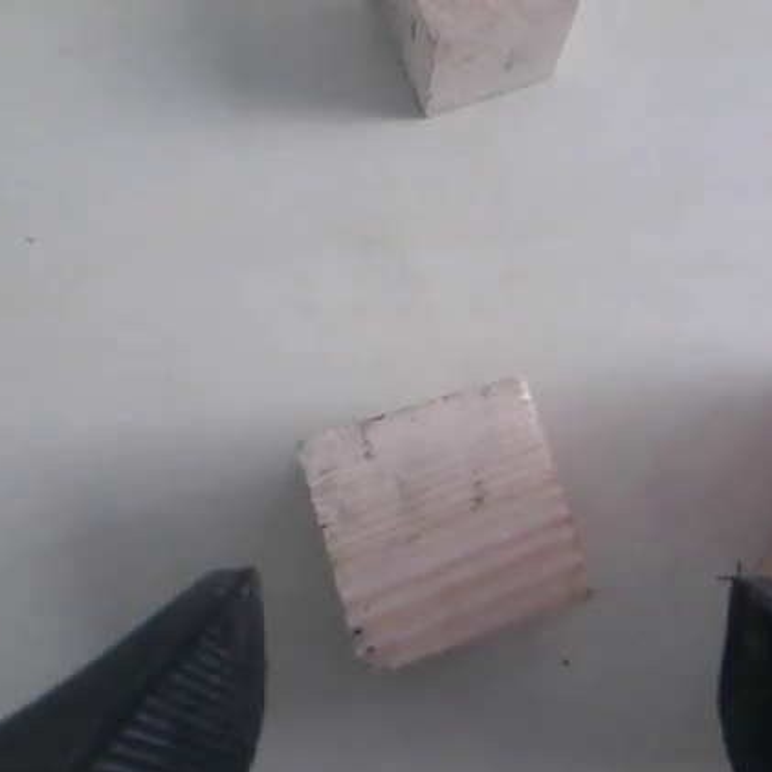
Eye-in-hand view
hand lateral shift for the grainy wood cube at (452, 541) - Left: 1.1 cm.
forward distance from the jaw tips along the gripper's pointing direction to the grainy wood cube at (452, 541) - 6.3 cm.
